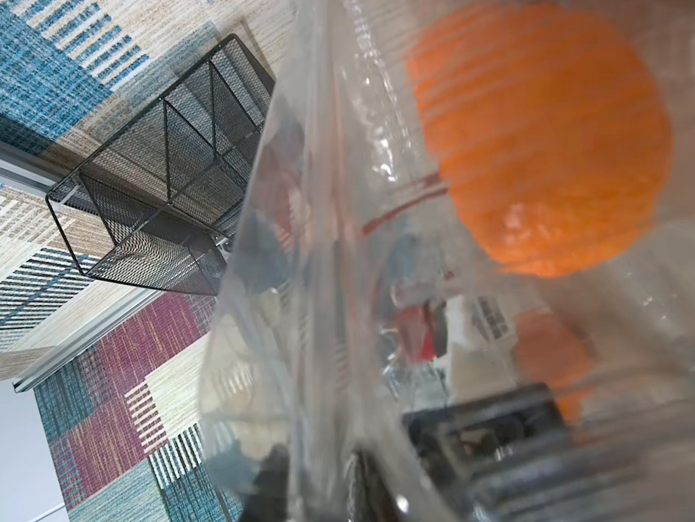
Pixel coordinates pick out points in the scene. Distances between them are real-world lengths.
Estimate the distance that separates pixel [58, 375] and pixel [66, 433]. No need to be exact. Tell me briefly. distance from pixel [58, 375] to pixel [66, 433] is roughly 5 in
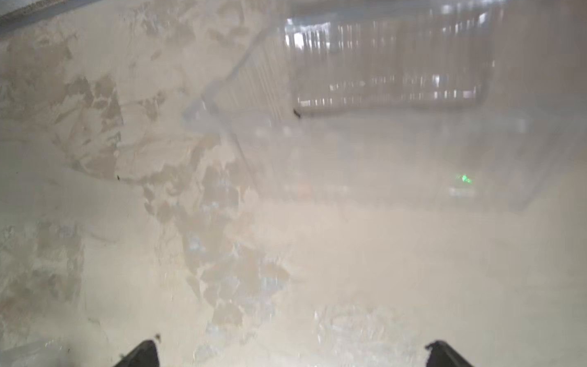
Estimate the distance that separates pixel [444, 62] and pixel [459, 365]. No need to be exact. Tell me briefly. distance from pixel [444, 62] to pixel [459, 365] is roughly 8 in
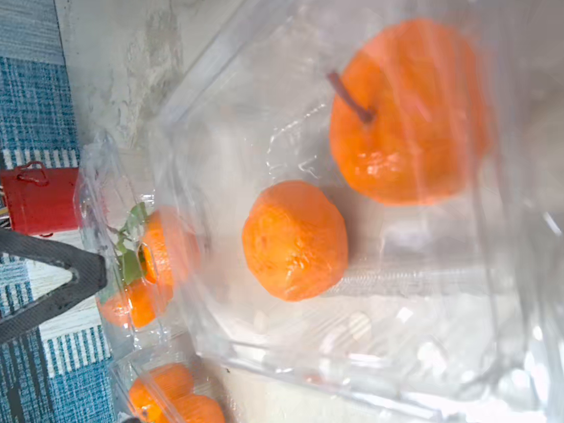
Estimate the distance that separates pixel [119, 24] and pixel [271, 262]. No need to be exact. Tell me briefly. distance from pixel [119, 24] to pixel [271, 262] is roughly 14 in
